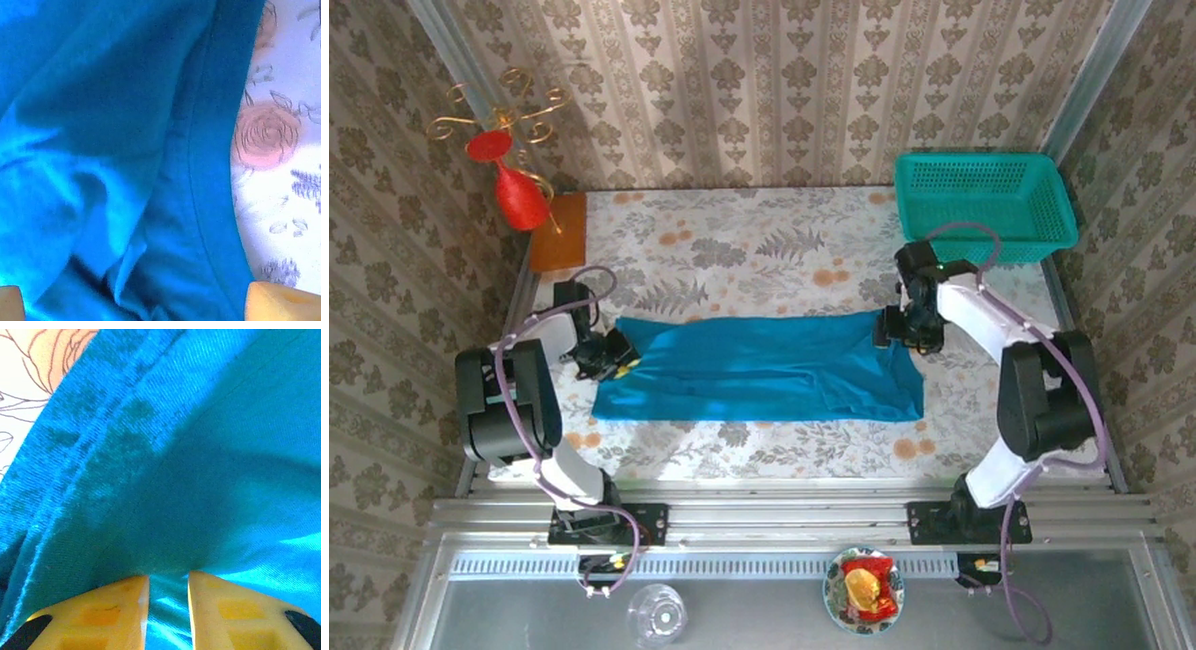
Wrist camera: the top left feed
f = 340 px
(1) What distance is there between the surface at (248, 10) and the hem at (208, 163)? In cm, please. No need to be exact.
Solution: The distance of the surface at (248, 10) from the hem at (208, 163) is about 6 cm.
(2) What distance is there between the surface at (178, 140) and the surface at (29, 180)? In cm, please. No need to be exact.
Solution: The distance of the surface at (178, 140) from the surface at (29, 180) is about 5 cm.
(3) What distance is there between the surface at (17, 172) and the surface at (293, 273)? In cm, please. No need to be exact.
Solution: The distance of the surface at (17, 172) from the surface at (293, 273) is about 12 cm.
(4) The surface at (293, 273) is further than the surface at (178, 140) by how much? In cm, please. No need to be exact.
Solution: Subtracting the depth of the surface at (178, 140) from that of the surface at (293, 273) gives 2 cm.
(5) checking depth order, the surface at (240, 134) or the surface at (17, 172) nearer the camera?
Solution: In the comparison between the surface at (240, 134) and the surface at (17, 172), the closer to the camera is the surface at (17, 172).
(6) Say which is more distant from the camera: the surface at (29, 180) or the surface at (222, 129).
Solution: Of the surface at (29, 180) and the surface at (222, 129), the camera is farther from the surface at (222, 129).
(7) Give me the depth of the hem at (208, 163). In cm, please. No need to be exact.
Solution: In camera coordinates, the hem at (208, 163) has a depth of 14 cm.
(8) distance camera the surface at (248, 10)
In cm, please. No need to be exact.
Solution: The surface at (248, 10) appears at a camera distance of 12 cm.
